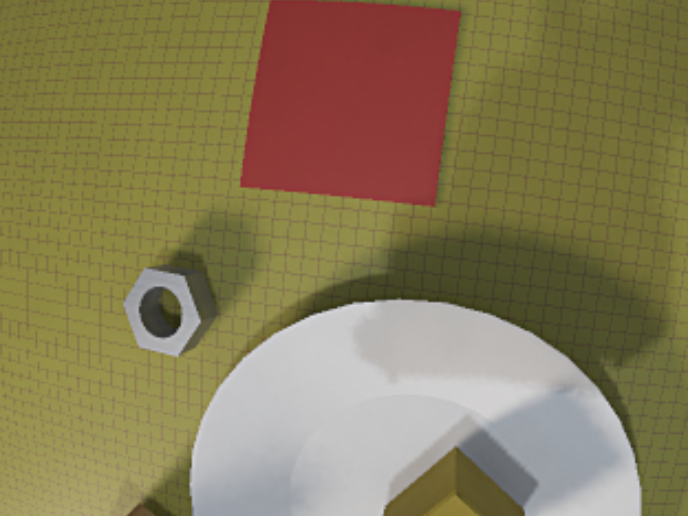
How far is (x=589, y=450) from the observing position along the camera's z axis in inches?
9.04

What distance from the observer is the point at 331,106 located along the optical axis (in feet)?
0.85

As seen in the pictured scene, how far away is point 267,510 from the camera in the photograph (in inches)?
10.75

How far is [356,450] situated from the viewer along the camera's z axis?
26.5 cm

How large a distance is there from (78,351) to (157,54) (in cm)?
16.5

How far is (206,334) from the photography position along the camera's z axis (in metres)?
0.28

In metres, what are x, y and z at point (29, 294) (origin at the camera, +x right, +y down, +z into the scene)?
(-0.189, 0.018, 0.305)

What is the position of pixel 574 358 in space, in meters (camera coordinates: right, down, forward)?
(0.106, 0.047, 0.244)

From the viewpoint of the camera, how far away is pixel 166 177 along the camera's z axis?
0.919 feet

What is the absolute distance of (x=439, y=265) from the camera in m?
0.26

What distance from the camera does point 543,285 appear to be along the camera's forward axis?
245mm

